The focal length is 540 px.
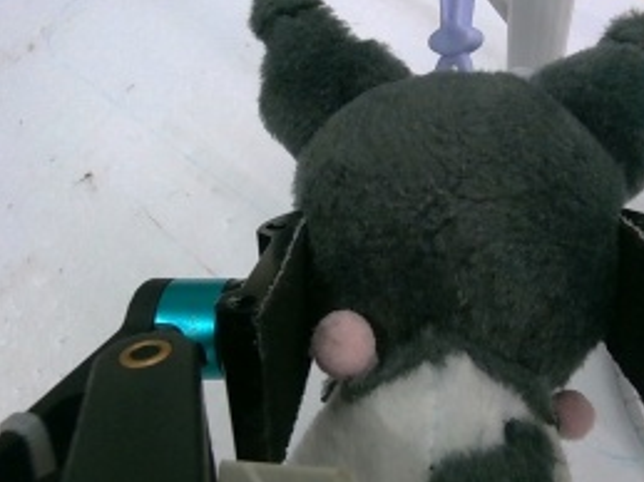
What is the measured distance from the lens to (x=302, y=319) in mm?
86

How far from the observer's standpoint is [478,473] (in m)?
0.063

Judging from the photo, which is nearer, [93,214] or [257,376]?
[257,376]

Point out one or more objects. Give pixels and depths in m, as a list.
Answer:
- dark grey plush toy [453, 204]: 0.072 m

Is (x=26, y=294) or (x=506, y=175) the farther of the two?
(x=26, y=294)

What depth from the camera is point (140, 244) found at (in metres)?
0.271

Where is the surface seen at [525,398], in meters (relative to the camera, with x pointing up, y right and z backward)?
(-0.021, 0.027, -0.070)

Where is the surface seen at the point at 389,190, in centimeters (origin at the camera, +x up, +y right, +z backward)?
(0.7, 1.0, -7.5)

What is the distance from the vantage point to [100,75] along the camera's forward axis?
12.85 inches

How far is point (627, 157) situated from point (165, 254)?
220mm

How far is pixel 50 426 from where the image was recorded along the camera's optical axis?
69 mm

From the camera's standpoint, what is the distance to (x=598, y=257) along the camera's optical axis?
0.079 meters

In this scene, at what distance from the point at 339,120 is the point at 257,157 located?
0.628 feet

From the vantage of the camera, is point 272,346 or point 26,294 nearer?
point 272,346

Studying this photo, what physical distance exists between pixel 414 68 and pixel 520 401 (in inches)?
8.91

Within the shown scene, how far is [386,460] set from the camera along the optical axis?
0.067 metres

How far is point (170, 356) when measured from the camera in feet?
0.225

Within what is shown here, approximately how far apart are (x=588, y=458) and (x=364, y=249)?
0.163m
